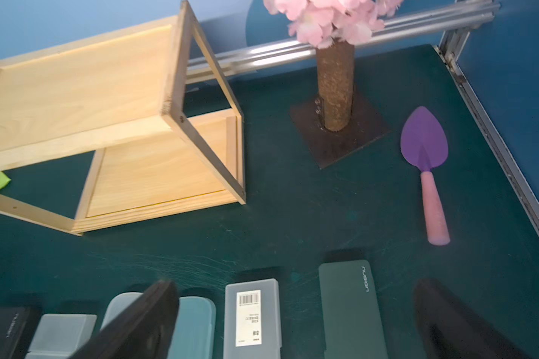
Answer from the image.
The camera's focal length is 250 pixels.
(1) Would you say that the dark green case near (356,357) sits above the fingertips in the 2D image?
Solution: no
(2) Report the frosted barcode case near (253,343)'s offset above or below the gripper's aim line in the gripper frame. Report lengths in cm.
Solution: down: 25.4 centimetres
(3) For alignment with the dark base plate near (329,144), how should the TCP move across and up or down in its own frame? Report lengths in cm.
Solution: right: 6.9 centimetres, down: 10.4 centimetres
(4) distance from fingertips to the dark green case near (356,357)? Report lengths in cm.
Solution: 27.8 centimetres
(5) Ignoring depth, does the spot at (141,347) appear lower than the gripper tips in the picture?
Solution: yes
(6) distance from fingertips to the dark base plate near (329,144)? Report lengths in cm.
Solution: 38.1 centimetres
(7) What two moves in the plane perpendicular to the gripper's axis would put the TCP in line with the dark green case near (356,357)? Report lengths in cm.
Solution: right: 7.8 centimetres, down: 24.5 centimetres
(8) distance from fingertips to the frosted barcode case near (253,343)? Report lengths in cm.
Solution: 28.7 centimetres
